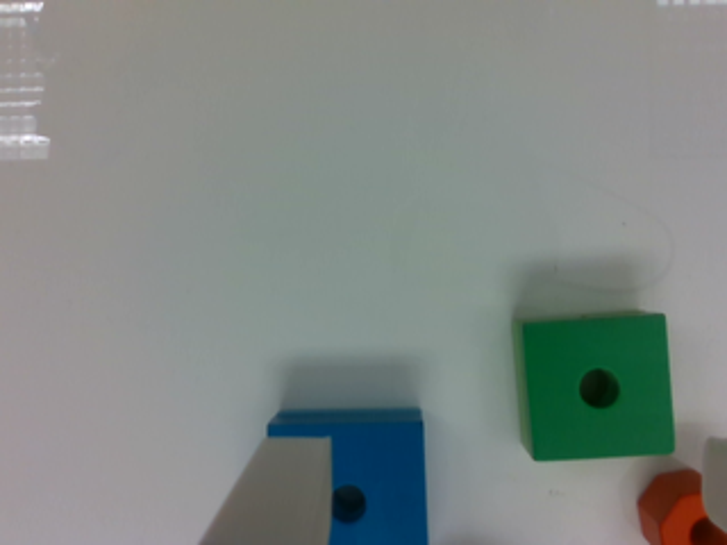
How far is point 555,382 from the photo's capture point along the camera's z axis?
0.296 m

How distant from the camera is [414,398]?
1.077 feet

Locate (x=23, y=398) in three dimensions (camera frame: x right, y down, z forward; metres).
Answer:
(-0.163, 0.061, 0.336)

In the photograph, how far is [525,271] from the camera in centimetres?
32.5

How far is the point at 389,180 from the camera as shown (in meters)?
0.327

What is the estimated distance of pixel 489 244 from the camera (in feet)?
1.069

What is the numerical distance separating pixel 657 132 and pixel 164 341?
24.9 cm

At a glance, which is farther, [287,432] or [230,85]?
[230,85]

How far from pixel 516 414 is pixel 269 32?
21.3cm

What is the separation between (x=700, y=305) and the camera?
322 mm

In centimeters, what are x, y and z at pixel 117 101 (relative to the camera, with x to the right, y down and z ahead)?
(-11.7, -8.1, 33.2)

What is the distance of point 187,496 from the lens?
333mm

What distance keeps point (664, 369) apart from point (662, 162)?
9.6cm

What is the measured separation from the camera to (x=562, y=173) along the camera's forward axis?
32.4cm

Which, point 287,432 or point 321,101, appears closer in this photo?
point 287,432

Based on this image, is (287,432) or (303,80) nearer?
(287,432)

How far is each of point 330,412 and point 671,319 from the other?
16.3cm

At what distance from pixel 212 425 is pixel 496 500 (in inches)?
5.44

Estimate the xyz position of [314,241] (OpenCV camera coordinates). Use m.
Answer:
(-0.024, -0.014, 0.329)

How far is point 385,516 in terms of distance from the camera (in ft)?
0.992

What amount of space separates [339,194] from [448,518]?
0.161 m
